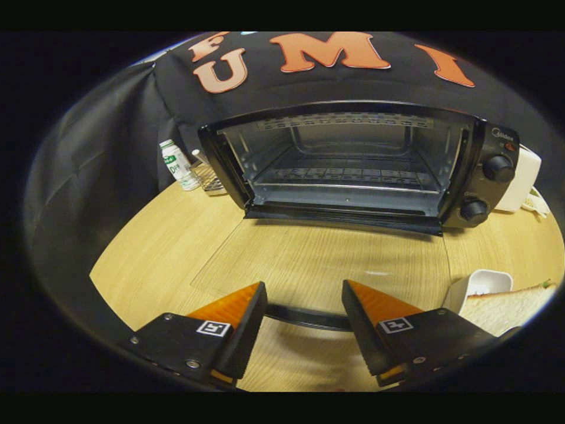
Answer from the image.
depth at the spot at (286,262) - 21.1 cm
more distant: the spot at (364,304) or the spot at (196,184) - The spot at (196,184)
the spot at (237,310) z-depth - 9.2 cm
the spot at (338,280) z-depth - 17.3 cm
the spot at (358,322) distance from lens - 8.2 cm
d(the spot at (286,262), the spot at (196,184)) - 44.5 cm
